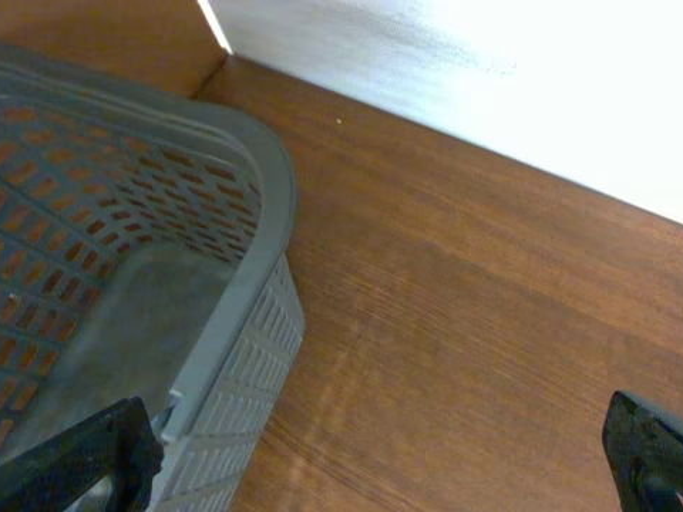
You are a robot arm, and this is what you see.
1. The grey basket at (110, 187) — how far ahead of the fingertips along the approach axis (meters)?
0.343
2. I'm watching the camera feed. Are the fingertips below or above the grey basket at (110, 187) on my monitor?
below
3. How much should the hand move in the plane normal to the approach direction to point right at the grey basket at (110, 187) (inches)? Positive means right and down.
(-10.0, 2.3)
